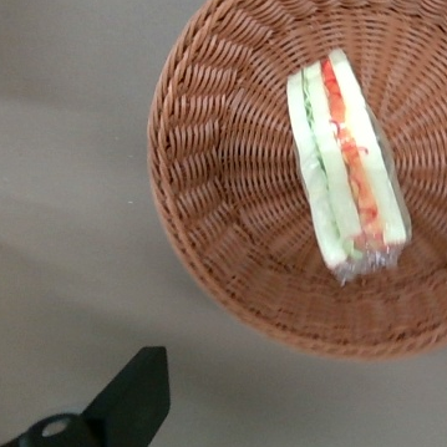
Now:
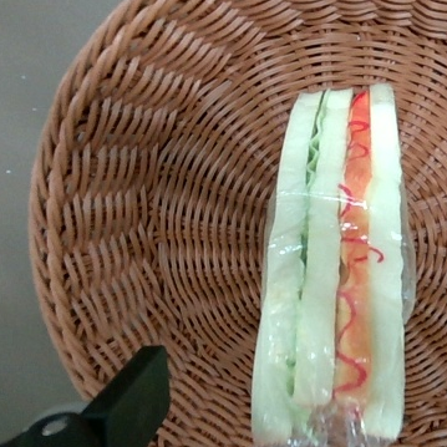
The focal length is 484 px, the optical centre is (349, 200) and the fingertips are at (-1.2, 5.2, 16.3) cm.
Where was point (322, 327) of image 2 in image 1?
[345, 199]
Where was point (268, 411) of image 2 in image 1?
[331, 251]
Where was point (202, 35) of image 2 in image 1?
[215, 66]
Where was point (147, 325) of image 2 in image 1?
[252, 263]
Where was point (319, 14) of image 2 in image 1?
[281, 22]
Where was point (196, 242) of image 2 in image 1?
[261, 199]
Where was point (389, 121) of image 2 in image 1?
[347, 72]
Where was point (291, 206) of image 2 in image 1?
[306, 143]
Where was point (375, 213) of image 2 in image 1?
[355, 128]
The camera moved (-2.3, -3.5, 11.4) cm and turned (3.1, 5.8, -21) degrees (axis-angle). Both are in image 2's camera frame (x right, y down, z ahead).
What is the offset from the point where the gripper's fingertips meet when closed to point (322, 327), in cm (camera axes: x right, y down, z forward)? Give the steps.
Same point in image 1: (345, 199)
Lens distortion: small
Without the rotation = (345, 199) rotated by (-3.1, -5.8, 21) degrees = (293, 214)
Disparity in y = 214 − 327 = -113 px
Pixels from centre = 214 − 200 = 14 px
Depth = (focal length × move down − pixels from centre × move ahead) ÷ disparity = (484 × (-3.5) − 14 × 11.4) ÷ (-113) = (-1694 − 159.6) ÷ (-113) = -1853.6 ÷ (-113) = 16.4 cm
Right of the camera = (x − centre x) × depth ÷ focal length = (322 − 349) × 16.4 ÷ 484 = -0.9 cm
Down from the camera = (y − centre y) × depth ÷ focal length = (327 − 200) × 16.4 ÷ 484 = 4.3 cm
From the fingertips = (right, down, depth) − fingertips = (-0.9, 4.3, 16.4) − (-1.2, 5.2, 16.3) = (0.3, -0.9, 0.1) cm
If I closed now, would that point be between the fingertips? yes
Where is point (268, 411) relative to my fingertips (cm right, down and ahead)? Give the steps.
Same point in image 1: (331, 251)
Lens distortion: small
Without the rotation = (331, 251) rotated by (-3.1, -5.8, 21) degrees = (260, 259)
Disparity in y = 259 − 411 = -152 px
Pixels from centre = 259 − 200 = 59 px
Depth = (focal length × move down − pixels from centre × move ahead) ÷ disparity = (484 × (-3.5) − 59 × 11.4) ÷ (-152) = (-1694 − 672.6) ÷ (-152) = -2366.6 ÷ (-152) = 15.6 cm
Right of the camera = (x − centre x) × depth ÷ focal length = (268 − 349) × 15.6 ÷ 484 = -2.6 cm
Down from the camera = (y − centre y) × depth ÷ focal length = (411 − 200) × 15.6 ÷ 484 = 6.8 cm
From the fingertips = (right, down, depth) − fingertips = (-2.6, 6.8, 15.6) − (-1.2, 5.2, 16.3) = (-1.4, 1.6, -0.7) cm
If I closed now, would that point be between the fingertips? maybe
